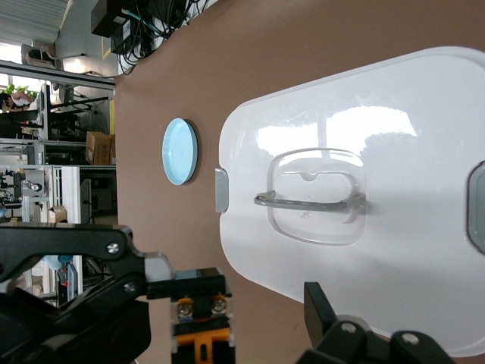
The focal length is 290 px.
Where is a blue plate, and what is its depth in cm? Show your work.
Position in the image: (179, 147)
Endpoints: (179, 118), (179, 184)
Apparent span = 184 - 118 = 66 px
Actual span ≈ 18.1 cm
Distance = focal length * actual span / apparent span = 290 * 18.1 / 66 = 79.5 cm
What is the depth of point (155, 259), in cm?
14.1
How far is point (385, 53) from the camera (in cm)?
38.9
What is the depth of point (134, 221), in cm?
115.3
